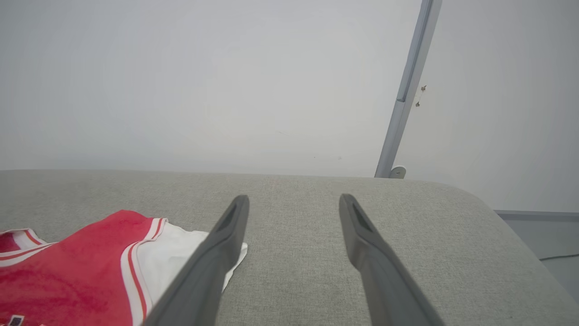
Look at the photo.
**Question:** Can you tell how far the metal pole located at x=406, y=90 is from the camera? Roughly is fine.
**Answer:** Maybe 56 centimeters.

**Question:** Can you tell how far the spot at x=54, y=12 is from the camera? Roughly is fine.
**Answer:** Maybe 41 centimeters.

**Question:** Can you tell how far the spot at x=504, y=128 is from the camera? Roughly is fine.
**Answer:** Maybe 61 centimeters.

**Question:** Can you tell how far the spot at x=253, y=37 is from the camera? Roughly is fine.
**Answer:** Maybe 45 centimeters.

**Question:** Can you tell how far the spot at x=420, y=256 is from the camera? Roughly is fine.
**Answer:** Maybe 28 centimeters.

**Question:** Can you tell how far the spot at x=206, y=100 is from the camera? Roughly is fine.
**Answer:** Maybe 51 centimeters.

